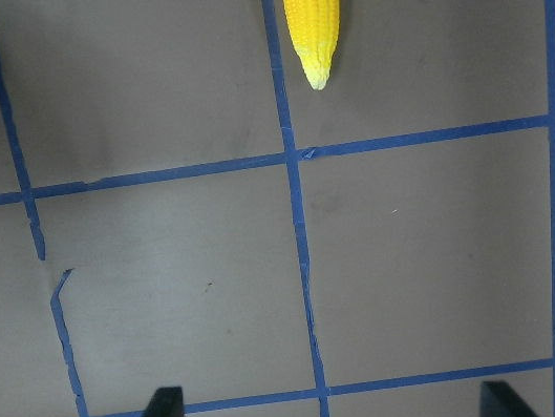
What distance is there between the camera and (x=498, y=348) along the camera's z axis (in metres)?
0.476

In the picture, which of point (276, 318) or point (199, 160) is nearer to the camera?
point (199, 160)

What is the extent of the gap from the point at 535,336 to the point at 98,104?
18.51 inches

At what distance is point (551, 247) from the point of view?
1.489 ft

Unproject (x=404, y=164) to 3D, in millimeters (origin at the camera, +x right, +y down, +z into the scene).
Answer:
(116, -40, 441)

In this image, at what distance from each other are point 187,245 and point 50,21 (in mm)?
225

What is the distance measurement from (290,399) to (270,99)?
298mm

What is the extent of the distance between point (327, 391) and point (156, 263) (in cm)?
21.4

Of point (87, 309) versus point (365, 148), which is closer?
point (365, 148)

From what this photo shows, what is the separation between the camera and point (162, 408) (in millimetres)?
131

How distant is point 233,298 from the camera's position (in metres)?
0.472

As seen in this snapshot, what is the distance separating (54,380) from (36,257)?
0.130 m

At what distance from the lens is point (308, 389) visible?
489 millimetres

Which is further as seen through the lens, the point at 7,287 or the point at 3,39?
the point at 7,287

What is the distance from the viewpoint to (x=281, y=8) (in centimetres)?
41.7

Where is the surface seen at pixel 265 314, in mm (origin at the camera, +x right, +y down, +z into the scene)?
(-11, 104, 474)

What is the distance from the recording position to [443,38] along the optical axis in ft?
1.373

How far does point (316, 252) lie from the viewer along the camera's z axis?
46.0cm

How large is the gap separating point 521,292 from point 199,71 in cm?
36.6

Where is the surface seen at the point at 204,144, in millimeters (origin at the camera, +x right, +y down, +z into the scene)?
(-66, -58, 442)

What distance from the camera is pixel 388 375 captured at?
48.4 centimetres
